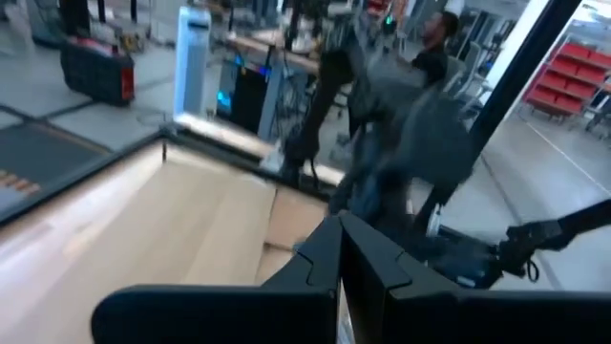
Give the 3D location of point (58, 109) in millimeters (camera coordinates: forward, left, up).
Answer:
(2151, 1749, 458)

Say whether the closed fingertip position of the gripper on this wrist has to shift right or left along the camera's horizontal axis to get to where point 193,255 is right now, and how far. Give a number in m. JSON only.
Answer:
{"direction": "left", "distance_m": 0.149}

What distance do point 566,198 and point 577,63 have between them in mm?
2087

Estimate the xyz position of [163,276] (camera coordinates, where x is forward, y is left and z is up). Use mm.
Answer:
(341, 159, -113)

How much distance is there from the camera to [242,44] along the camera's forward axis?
2.08 m

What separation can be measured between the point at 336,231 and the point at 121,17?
4641mm

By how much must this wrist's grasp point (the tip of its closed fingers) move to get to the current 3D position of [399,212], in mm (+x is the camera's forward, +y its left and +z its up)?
(149, -67, -13)

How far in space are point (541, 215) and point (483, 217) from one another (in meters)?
0.71

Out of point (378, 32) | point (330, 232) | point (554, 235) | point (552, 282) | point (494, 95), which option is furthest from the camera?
point (552, 282)

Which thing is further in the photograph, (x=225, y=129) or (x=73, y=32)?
(x=73, y=32)

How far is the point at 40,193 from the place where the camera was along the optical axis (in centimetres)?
55.6

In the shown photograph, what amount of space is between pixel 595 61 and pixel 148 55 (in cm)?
547.2

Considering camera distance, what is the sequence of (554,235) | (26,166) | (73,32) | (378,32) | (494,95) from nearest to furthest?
(378,32)
(494,95)
(554,235)
(26,166)
(73,32)

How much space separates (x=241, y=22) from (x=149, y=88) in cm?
176.6

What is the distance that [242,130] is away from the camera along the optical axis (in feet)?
8.55

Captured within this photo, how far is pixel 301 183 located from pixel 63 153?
1.74 m

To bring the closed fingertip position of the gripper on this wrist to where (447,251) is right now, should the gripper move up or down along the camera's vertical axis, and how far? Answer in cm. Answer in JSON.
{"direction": "down", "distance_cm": 4.8}

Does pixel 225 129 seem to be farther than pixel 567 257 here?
No

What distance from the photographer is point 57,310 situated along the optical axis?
28.3cm

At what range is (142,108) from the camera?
8.083 feet

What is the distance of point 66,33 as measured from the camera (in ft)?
9.42

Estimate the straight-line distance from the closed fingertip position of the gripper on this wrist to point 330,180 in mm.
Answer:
746

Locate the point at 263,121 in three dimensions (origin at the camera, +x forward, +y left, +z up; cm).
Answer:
(242.8, 34.0, 41.3)

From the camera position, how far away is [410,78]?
0.31 meters

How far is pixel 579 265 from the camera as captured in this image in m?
2.23

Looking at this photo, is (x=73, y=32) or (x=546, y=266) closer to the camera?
(x=546, y=266)

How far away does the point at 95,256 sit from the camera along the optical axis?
0.34 metres
